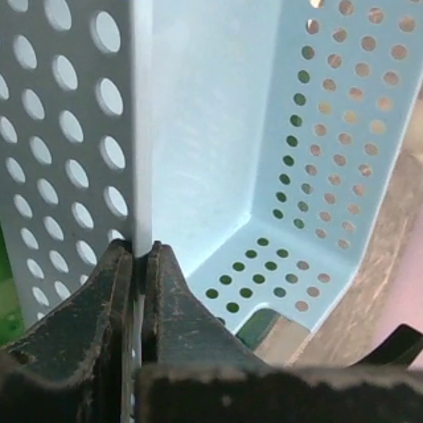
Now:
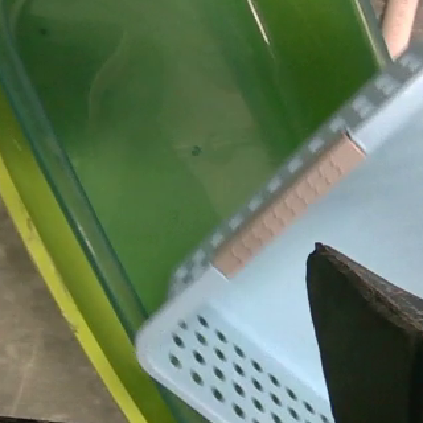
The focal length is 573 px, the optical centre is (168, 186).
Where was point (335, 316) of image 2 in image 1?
on the gripper
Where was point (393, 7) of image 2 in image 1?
out of view
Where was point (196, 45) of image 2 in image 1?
out of view
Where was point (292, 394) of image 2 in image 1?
out of view
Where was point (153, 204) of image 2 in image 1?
hidden
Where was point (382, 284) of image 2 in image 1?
on the gripper
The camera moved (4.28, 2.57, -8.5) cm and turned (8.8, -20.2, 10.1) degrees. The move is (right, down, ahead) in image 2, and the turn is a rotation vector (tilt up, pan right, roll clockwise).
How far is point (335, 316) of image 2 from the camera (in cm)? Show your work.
In image 1: it moves with the camera, so can't triangulate
Depth by eye ≈ 12.3 cm
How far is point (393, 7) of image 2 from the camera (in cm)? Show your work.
In image 1: out of view, so can't triangulate
Depth by eye ≈ 50.5 cm
